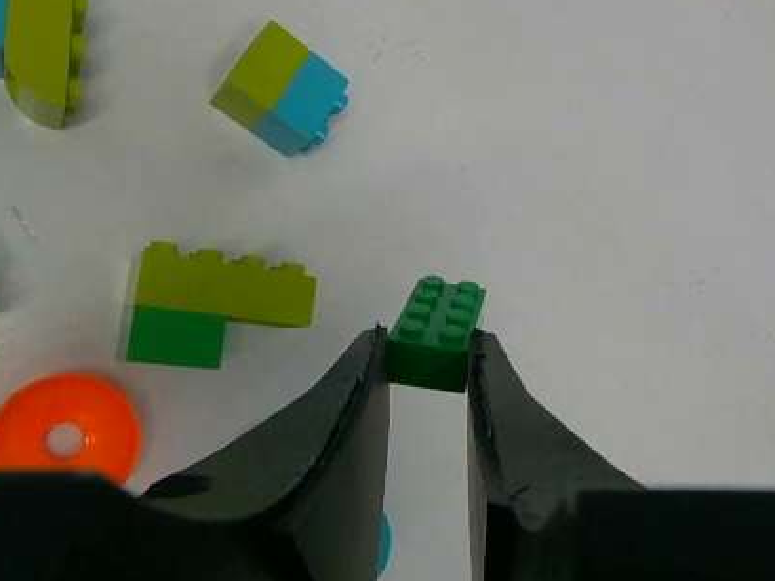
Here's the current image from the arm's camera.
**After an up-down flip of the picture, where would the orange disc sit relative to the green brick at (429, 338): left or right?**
left

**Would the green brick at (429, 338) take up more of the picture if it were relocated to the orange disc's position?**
no

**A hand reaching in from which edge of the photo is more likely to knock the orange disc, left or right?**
left

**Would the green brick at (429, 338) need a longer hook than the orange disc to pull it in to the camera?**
no

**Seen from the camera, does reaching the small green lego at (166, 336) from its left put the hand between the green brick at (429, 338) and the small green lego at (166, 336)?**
no

